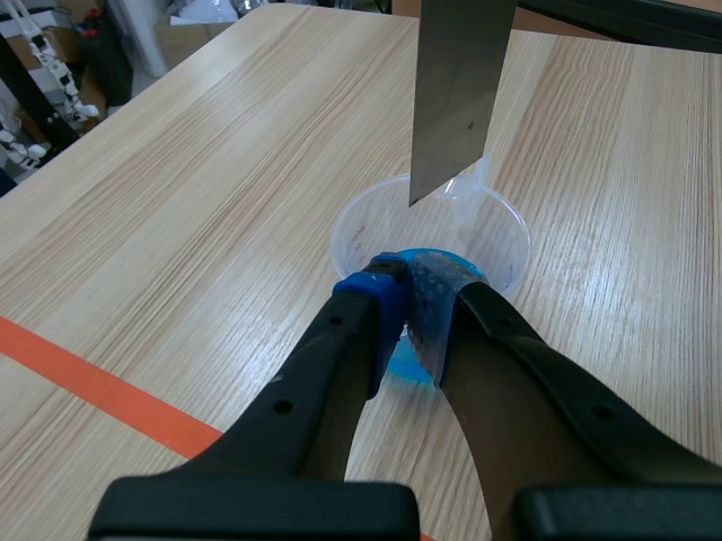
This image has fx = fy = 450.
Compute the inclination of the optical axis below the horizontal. 50°
